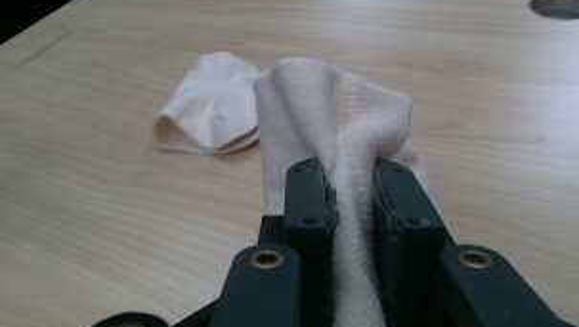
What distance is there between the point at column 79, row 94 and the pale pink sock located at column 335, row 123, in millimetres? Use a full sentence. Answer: The distance from the point at column 79, row 94 to the pale pink sock located at column 335, row 123 is 323 millimetres.
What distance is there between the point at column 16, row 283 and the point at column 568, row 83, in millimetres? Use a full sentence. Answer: The distance from the point at column 16, row 283 to the point at column 568, row 83 is 356 millimetres.
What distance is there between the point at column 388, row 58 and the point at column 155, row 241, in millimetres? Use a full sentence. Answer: The distance from the point at column 388, row 58 to the point at column 155, row 241 is 213 millimetres.
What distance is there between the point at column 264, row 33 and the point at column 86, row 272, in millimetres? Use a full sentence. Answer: The distance from the point at column 264, row 33 to the point at column 86, row 272 is 252 millimetres.
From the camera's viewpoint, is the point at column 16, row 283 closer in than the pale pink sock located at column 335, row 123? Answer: No
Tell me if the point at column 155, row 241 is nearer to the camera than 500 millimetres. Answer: Yes
